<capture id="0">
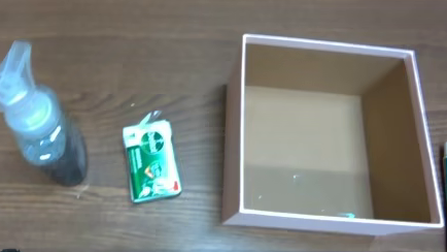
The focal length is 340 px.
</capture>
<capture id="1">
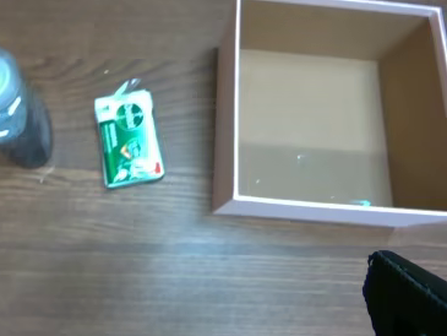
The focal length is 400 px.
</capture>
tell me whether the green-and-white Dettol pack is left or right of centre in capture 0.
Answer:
left
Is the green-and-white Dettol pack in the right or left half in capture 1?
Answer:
left
